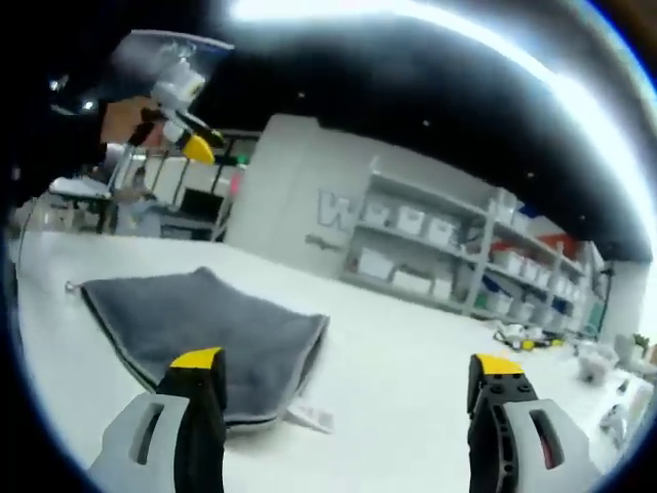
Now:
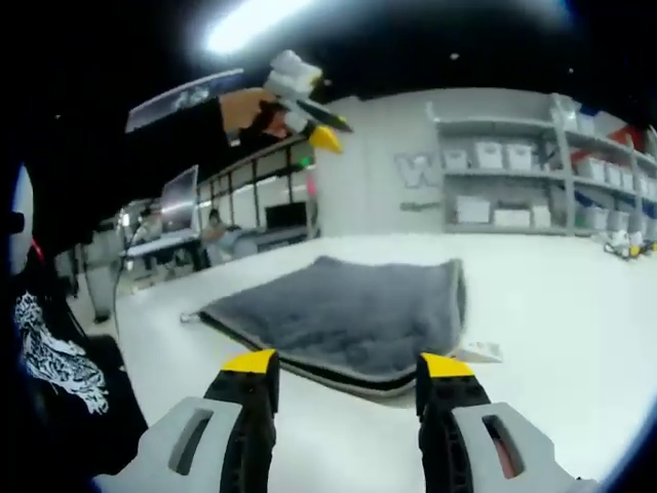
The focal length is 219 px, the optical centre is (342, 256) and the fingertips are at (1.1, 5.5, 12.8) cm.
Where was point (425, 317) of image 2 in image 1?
[264, 368]
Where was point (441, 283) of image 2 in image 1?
[299, 336]
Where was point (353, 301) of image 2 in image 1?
[210, 328]
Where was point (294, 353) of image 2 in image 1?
[143, 365]
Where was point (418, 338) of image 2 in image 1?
[249, 388]
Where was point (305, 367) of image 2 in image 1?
[150, 383]
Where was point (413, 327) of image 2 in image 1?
[249, 375]
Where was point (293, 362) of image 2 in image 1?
[142, 374]
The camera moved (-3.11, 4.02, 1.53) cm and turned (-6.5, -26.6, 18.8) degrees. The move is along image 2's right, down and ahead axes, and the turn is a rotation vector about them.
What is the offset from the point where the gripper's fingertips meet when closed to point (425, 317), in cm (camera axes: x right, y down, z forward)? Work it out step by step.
Same point in image 1: (264, 368)
Lens distortion: too large to triangulate
Estimated depth ≈ 21.3 cm
Right of the camera ≈ 8.8 cm
Down from the camera ≈ 6.5 cm
Offset = (right, down, depth) − fingertips = (8.8, 6.5, 21.3) − (1.1, 5.5, 12.8) = (7.7, 1.0, 8.5) cm
Between the fingers? no
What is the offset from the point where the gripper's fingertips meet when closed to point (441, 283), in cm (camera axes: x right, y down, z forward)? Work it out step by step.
Same point in image 1: (299, 336)
Lens distortion: too large to triangulate
Estimated depth ≈ 32.6 cm
Right of the camera ≈ 16.1 cm
Down from the camera ≈ 4.4 cm
Offset = (right, down, depth) − fingertips = (16.1, 4.4, 32.6) − (1.1, 5.5, 12.8) = (15.0, -1.1, 19.8) cm
Between the fingers? no
